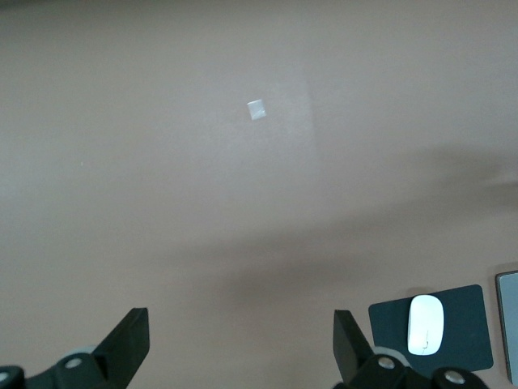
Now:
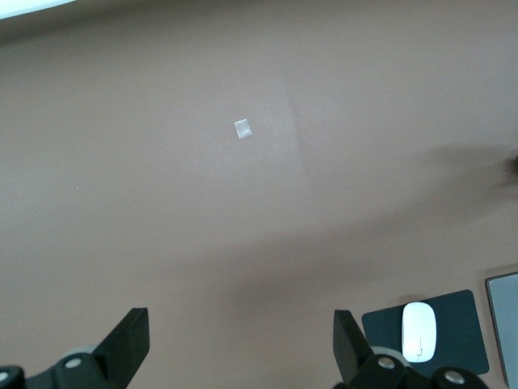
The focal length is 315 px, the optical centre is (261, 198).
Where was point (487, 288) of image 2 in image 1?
[497, 283]
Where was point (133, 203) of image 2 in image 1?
[139, 182]
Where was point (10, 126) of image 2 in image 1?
[11, 95]
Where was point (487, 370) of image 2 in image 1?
[491, 366]
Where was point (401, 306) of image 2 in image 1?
[409, 298]
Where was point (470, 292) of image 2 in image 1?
[479, 287]
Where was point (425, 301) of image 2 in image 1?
[433, 294]
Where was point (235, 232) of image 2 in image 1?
[244, 216]
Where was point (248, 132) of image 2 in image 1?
[262, 113]
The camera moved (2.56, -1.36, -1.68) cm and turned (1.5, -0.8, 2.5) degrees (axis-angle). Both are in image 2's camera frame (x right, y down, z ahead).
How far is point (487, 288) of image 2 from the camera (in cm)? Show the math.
Match in image 1: (497, 283)
Lens distortion: small
Without the rotation = (497, 283) rotated by (-1.5, 0.8, -2.5) degrees = (509, 282)
Disparity in x = 509 − 487 = 22 px
Pixels from centre = 509 − 261 = 248 px
Depth = (focal length × move right − pixels from centre × move ahead) ÷ disparity = (315 × 2.56 − 248 × (-1.68)) ÷ 22 = (806.4 − (-416.64)) ÷ 22 = 1223.04 ÷ 22 = 55.6 cm
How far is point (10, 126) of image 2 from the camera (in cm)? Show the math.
Match in image 1: (11, 95)
Lens distortion: small
Without the rotation = (11, 95) rotated by (-1.5, 0.8, -2.5) degrees = (16, 116)
Disparity in y = 116 − 126 = -10 px
Pixels from centre = 116 − 198 = -82 px
Depth = (focal length × move down − pixels from centre × move ahead) ÷ disparity = (315 × (-1.36) − (-82) × (-1.68)) ÷ (-10) = (-428.4 − 137.76) ÷ (-10) = -566.16 ÷ (-10) = 56.6 cm
